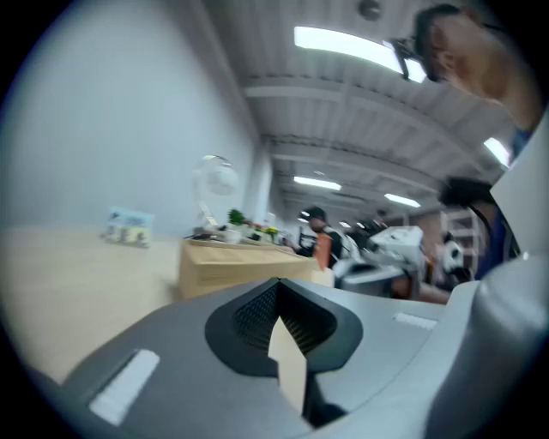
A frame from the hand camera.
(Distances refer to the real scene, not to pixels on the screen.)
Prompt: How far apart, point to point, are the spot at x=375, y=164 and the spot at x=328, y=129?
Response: 1.67 meters

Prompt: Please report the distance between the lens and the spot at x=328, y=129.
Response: 2.57 meters

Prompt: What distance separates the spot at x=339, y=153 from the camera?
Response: 3.10 meters

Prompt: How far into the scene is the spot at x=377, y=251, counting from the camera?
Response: 0.18 meters

